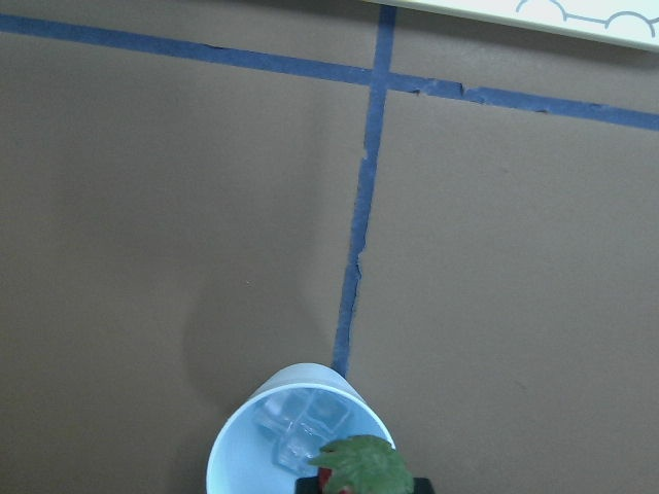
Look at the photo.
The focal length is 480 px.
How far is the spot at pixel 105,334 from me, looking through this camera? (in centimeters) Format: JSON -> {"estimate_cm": 27.0}
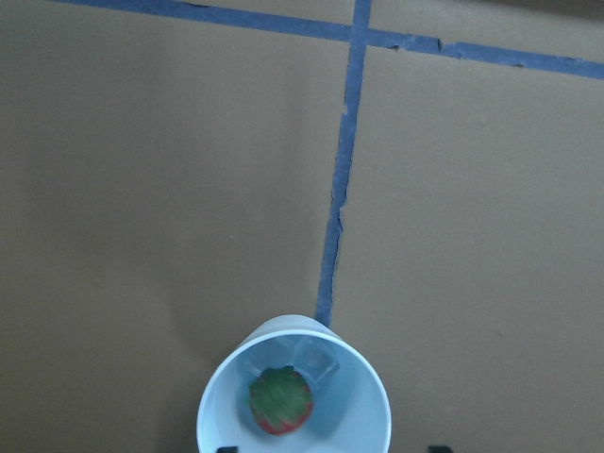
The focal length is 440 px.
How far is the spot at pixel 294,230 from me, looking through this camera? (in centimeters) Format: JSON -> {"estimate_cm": 25.6}
